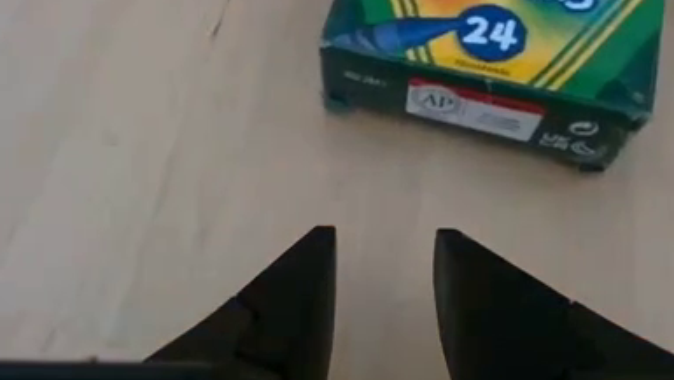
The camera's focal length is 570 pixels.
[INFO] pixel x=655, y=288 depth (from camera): 0.132m.
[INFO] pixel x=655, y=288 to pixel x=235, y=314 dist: 0.106m.
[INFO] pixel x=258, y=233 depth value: 0.138m.
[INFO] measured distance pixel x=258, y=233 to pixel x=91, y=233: 0.041m.
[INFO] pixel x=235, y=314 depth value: 0.070m.
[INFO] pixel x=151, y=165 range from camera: 0.144m.
